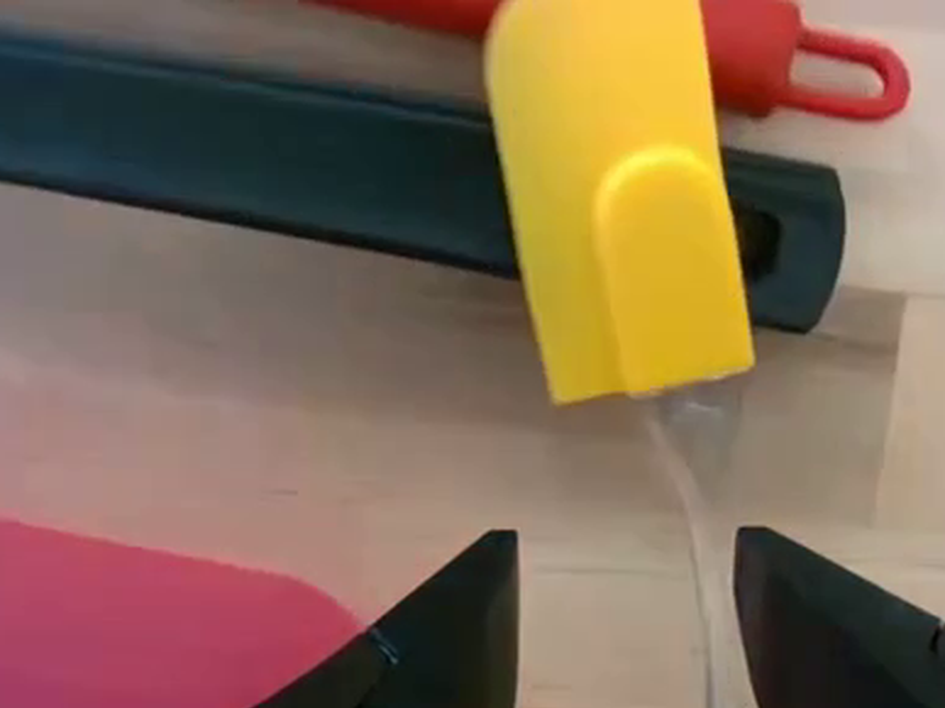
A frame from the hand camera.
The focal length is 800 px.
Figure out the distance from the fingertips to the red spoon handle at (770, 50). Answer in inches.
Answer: 3.3 inches
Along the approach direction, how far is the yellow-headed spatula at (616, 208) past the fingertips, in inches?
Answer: 0.8 inches
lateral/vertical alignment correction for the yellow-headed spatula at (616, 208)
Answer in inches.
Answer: left: 0.1 inches, up: 1.8 inches
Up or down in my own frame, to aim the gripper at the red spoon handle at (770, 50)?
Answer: up
